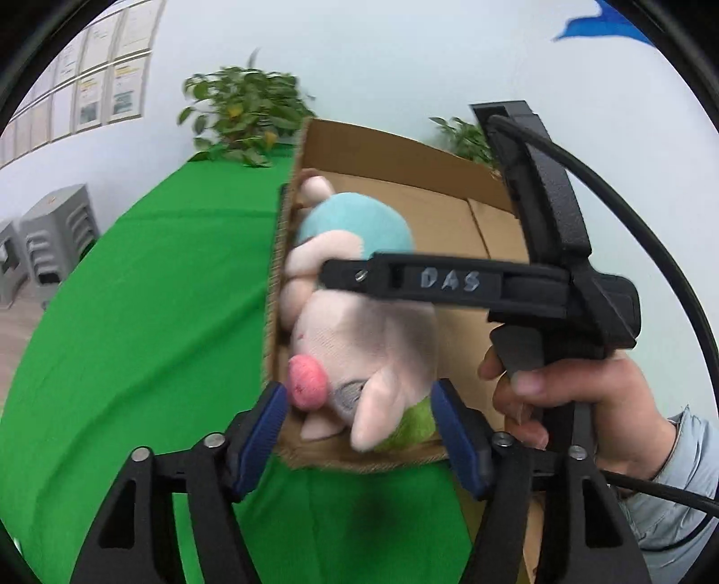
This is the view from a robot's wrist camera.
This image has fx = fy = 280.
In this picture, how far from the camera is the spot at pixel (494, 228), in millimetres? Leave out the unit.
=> 325
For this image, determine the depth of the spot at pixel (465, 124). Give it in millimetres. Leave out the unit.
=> 815
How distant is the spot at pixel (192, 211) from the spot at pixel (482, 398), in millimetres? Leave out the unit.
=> 487
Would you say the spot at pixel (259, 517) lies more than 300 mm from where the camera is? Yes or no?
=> No.
